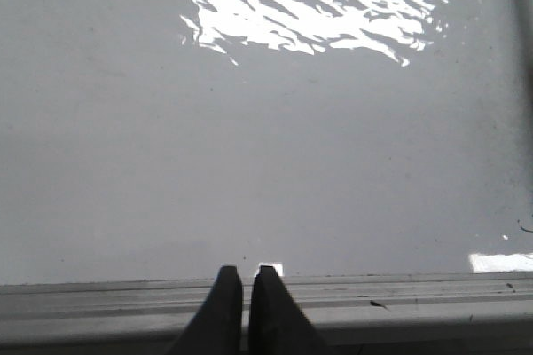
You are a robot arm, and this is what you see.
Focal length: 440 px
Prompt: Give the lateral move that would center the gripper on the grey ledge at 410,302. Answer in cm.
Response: right: 7.0

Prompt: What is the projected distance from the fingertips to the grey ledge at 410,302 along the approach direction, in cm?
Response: 5.9

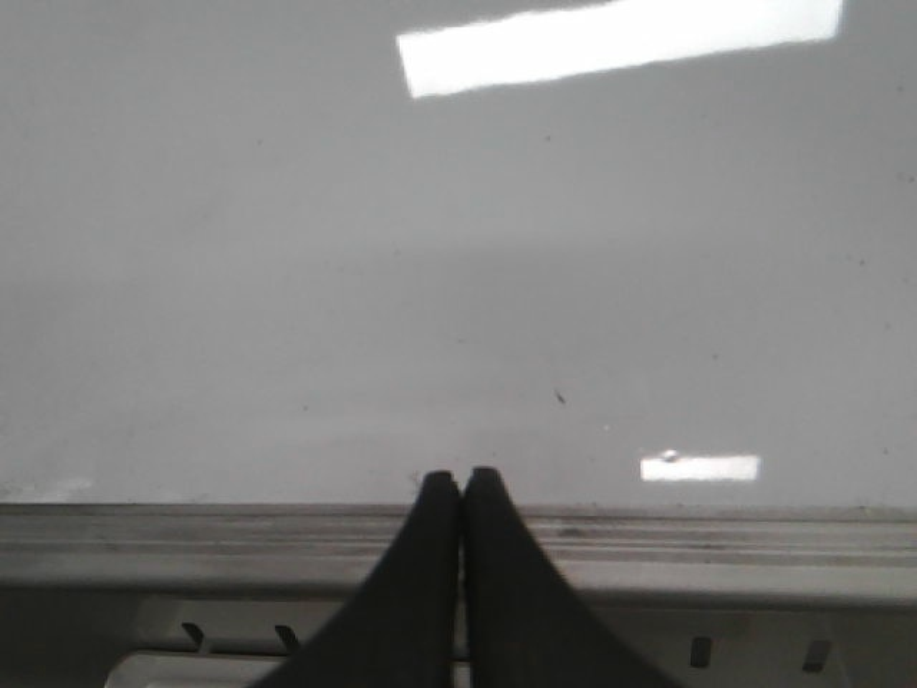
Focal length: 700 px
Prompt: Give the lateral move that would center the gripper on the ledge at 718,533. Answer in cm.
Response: right: 5.7

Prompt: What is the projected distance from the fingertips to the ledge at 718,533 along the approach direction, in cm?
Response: 3.2

